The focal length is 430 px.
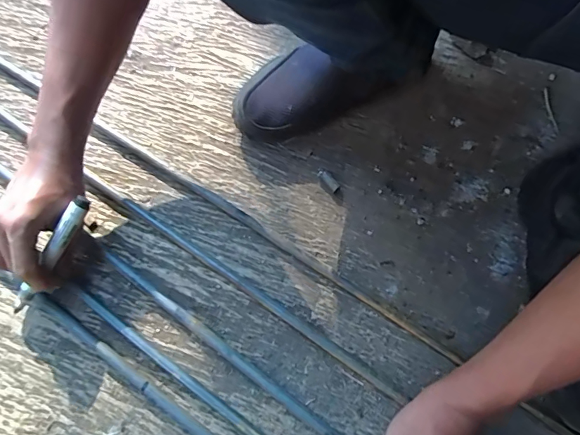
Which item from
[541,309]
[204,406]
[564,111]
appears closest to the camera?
[541,309]

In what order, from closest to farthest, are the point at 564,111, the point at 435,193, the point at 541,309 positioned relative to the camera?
the point at 541,309 < the point at 435,193 < the point at 564,111

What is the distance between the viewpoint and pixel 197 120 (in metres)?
0.512

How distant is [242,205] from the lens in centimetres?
47.6

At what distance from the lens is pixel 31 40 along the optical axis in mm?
536

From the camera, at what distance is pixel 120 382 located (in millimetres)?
405

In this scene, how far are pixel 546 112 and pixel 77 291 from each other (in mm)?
584

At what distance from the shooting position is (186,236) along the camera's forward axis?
0.456m

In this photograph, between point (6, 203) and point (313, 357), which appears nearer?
point (6, 203)

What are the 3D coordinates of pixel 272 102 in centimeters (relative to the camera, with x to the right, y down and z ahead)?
(-2.0, -12.8, 47.3)

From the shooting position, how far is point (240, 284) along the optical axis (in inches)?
17.16

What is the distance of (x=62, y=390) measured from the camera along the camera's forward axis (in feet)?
1.295

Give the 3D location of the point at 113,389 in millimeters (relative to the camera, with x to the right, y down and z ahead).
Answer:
(-170, 164, 399)

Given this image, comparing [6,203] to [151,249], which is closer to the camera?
[6,203]

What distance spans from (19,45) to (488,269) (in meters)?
0.631

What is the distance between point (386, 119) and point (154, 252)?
1.047 ft

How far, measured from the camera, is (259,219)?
47.1cm

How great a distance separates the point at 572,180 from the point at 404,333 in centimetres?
20.9

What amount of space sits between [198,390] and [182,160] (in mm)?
251

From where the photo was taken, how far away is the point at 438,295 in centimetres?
45.4

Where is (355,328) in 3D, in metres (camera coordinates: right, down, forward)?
(0.066, 0.113, 0.439)

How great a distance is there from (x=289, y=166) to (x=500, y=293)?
0.263 metres
